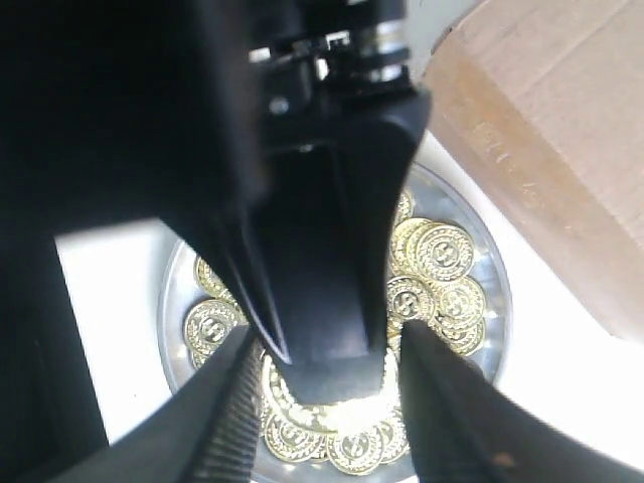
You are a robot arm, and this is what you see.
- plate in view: YES
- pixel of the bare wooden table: No bare wooden table in this image
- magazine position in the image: Not found
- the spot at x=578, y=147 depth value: 19.9 cm
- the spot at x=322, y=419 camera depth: 28.8 cm
